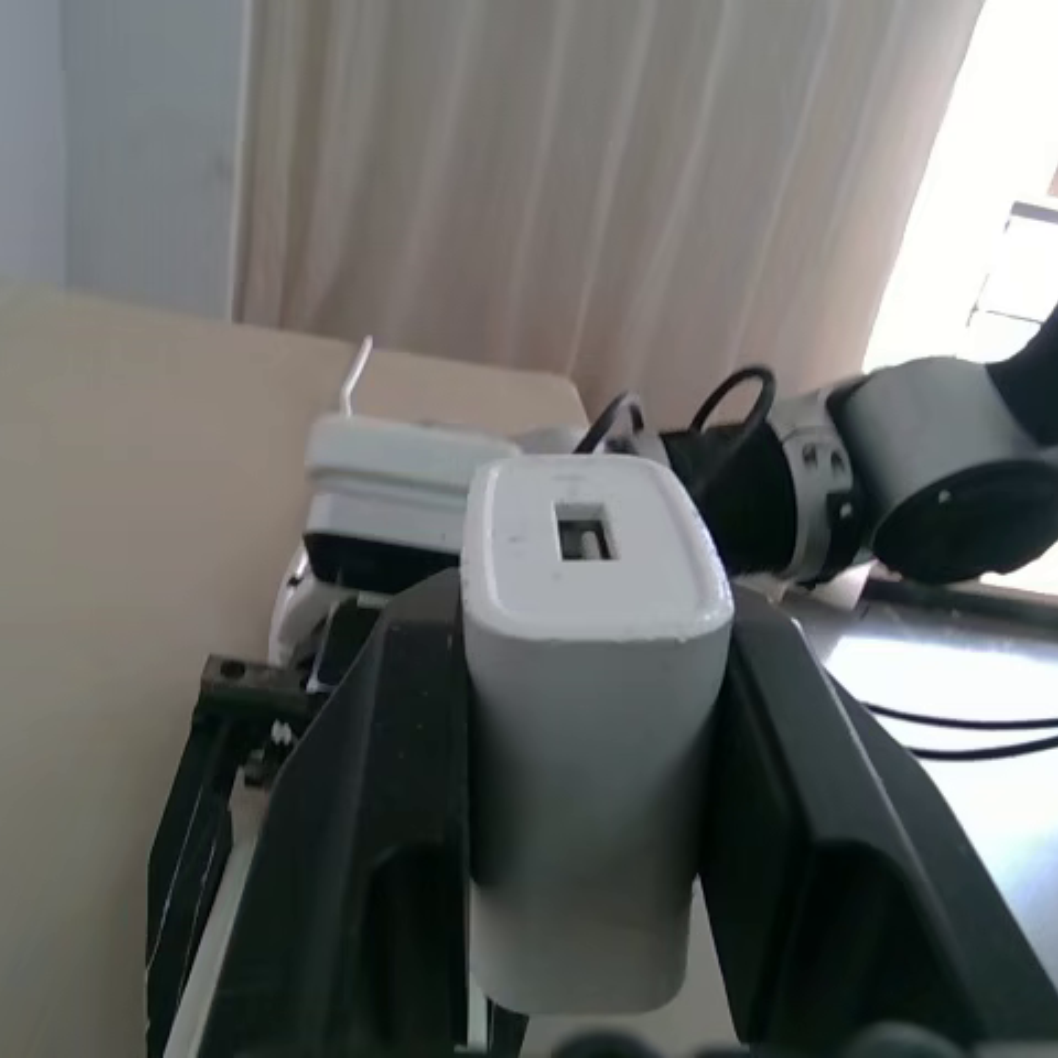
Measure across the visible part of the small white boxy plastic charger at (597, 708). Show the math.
Real size ≈ 5.5 cm
Edge pixels: (597, 457), (597, 1012)
Apparent size = 1012 - 457 = 555 px
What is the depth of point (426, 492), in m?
0.175
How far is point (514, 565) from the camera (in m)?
0.073
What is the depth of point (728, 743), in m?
0.071
